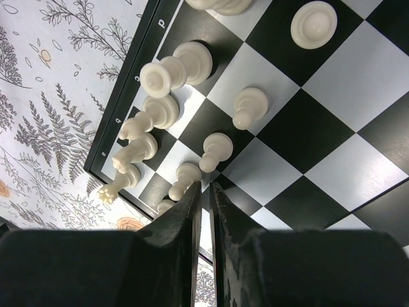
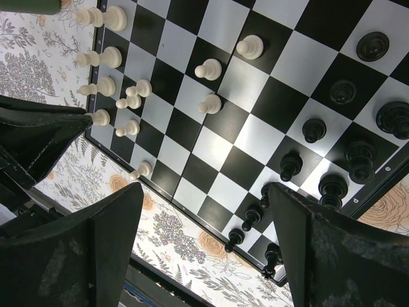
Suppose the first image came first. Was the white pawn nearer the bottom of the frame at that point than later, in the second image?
Yes
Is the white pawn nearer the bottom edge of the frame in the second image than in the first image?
No
